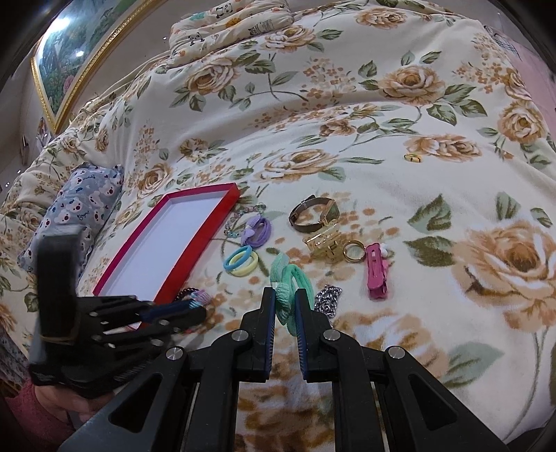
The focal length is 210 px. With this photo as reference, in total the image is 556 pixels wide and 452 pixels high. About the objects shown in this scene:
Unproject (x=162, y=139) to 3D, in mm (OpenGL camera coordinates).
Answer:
(-404, 333, -585)

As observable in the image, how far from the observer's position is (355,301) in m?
0.17

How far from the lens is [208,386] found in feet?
0.17

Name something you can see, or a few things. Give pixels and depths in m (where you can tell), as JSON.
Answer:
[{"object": "bow", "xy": [292, 278], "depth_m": 0.134}, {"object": "brown watch", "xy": [315, 212], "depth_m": 0.270}, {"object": "pink clip", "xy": [377, 275], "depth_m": 0.164}, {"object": "grey pillow", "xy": [76, 205]}]

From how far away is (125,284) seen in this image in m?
0.30

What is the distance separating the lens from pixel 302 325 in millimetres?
89

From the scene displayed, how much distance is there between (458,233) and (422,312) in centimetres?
10.2

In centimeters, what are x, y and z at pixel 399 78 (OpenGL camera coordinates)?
(30.8, 42.0, -37.9)

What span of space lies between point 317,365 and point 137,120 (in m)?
0.87

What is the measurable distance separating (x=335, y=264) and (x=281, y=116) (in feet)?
1.61

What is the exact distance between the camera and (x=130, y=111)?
540mm

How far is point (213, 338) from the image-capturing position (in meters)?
0.18

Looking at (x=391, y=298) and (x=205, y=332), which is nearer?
(x=391, y=298)

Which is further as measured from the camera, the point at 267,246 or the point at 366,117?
the point at 366,117

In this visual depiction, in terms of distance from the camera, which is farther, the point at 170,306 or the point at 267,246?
the point at 267,246

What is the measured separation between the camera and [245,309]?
0.20m

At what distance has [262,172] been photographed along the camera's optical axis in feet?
1.31

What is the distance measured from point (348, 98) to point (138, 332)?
619 mm
